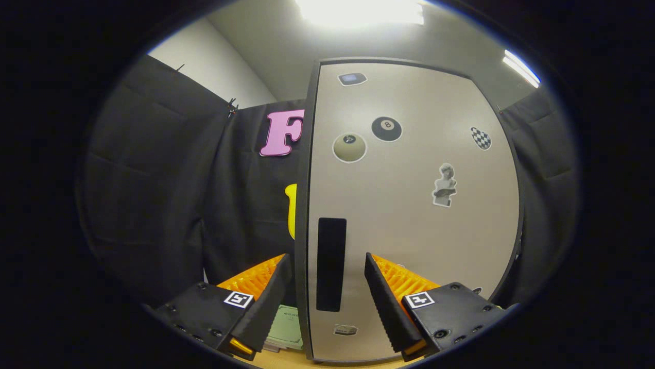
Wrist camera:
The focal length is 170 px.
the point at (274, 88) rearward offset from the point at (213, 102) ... 989 millimetres.
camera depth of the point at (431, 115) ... 194 millimetres.
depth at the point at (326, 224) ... 192 millimetres.
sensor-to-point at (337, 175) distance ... 204 millimetres.
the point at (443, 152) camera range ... 181 millimetres.
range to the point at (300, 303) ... 166 millimetres.
